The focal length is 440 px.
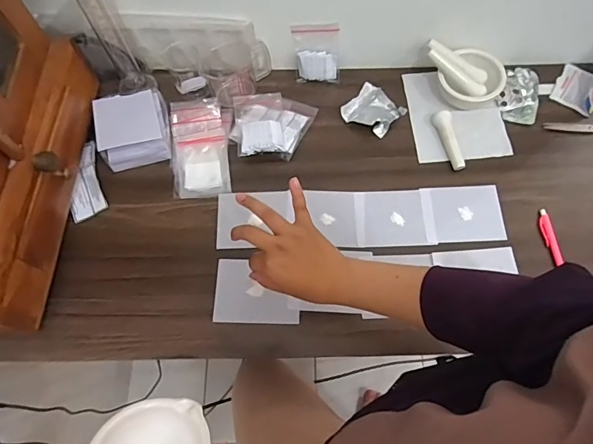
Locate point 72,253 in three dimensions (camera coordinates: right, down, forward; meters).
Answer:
(-0.296, 0.041, 0.608)

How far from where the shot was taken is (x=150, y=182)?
2.130 feet

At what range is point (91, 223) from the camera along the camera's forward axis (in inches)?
24.71

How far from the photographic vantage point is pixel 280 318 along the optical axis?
569mm

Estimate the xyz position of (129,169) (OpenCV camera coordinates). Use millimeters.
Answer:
(-238, -76, 650)

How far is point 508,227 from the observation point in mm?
601

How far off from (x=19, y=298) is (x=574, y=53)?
34.45 inches

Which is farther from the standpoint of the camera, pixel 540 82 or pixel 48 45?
pixel 540 82

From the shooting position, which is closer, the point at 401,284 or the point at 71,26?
the point at 401,284

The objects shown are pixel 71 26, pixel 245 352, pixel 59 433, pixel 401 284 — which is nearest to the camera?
pixel 401 284

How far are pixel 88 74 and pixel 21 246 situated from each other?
0.280 metres

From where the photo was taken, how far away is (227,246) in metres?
0.609

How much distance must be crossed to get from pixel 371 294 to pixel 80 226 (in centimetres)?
42.4

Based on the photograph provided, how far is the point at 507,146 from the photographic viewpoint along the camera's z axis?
63.9 centimetres

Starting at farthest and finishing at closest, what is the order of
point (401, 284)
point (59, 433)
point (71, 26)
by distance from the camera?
point (59, 433), point (71, 26), point (401, 284)

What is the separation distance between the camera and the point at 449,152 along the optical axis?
631 millimetres

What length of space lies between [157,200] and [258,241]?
0.767 ft

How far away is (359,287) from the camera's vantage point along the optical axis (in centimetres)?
42.8

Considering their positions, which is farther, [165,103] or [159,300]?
[165,103]

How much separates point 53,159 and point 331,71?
1.325 feet

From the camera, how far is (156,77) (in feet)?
2.399

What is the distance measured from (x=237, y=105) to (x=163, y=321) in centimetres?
32.8

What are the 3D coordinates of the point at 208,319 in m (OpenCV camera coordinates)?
(-0.111, 0.125, 0.575)
